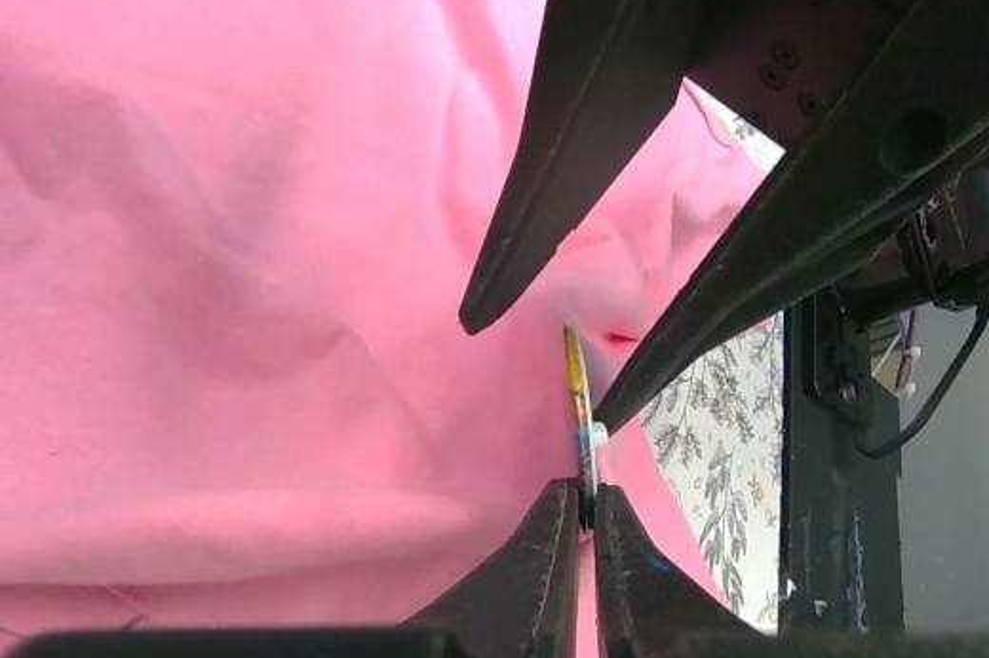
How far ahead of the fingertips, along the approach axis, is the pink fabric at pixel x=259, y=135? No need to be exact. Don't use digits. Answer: One hundred fifty-eight millimetres.
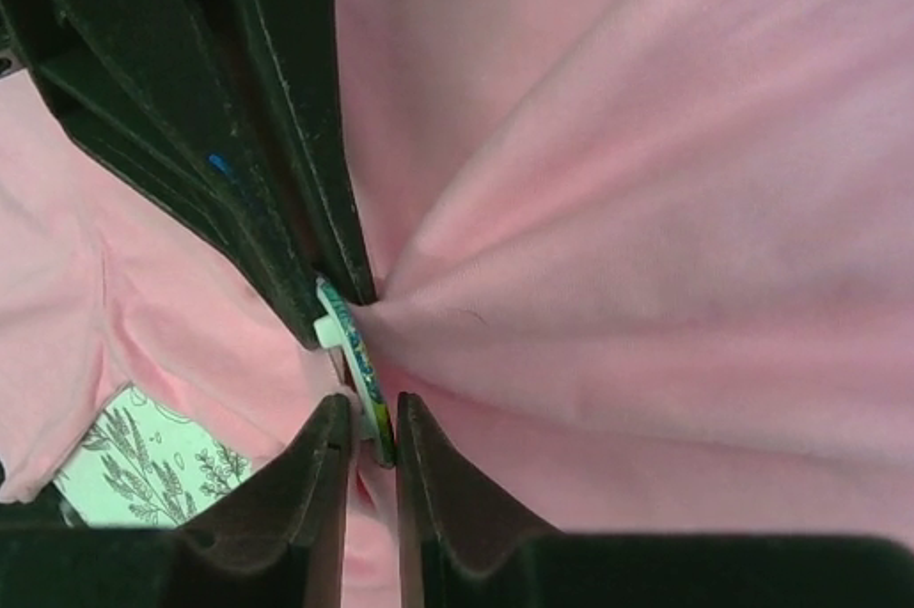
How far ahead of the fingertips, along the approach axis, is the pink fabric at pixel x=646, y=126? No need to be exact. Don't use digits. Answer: Fifty-nine millimetres.
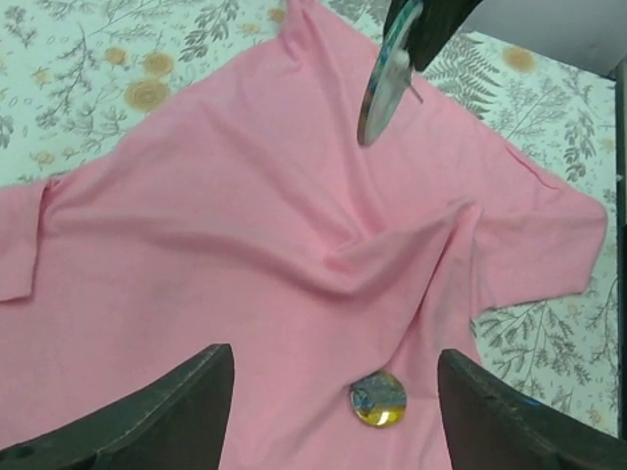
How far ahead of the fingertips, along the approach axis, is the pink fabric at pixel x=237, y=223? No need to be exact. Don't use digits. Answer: Two hundred thirty-seven millimetres.
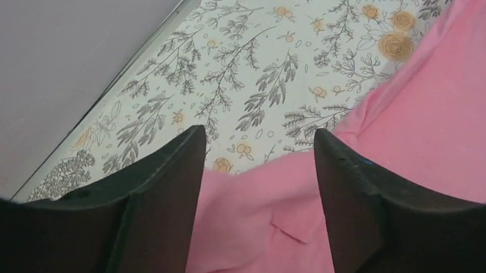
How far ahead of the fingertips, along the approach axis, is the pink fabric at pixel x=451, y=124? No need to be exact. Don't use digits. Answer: One hundred four millimetres.
